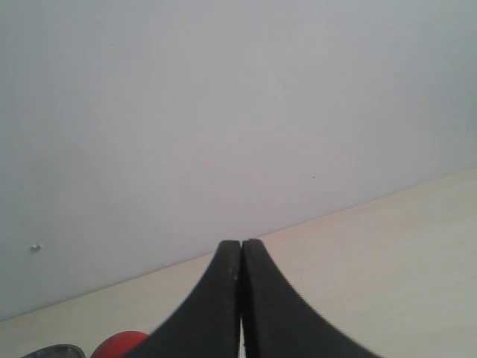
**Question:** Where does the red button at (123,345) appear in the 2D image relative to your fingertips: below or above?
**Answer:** In the 2D image, the red button at (123,345) is below the fingertips.

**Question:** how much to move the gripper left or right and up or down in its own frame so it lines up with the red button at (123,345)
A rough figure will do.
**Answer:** Move 5 inches to the left and 10 inches down.

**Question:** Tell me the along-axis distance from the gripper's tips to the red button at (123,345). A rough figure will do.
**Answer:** Around 8 inches forward.

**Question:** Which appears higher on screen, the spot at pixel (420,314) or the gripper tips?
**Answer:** The gripper tips are higher in the picture.

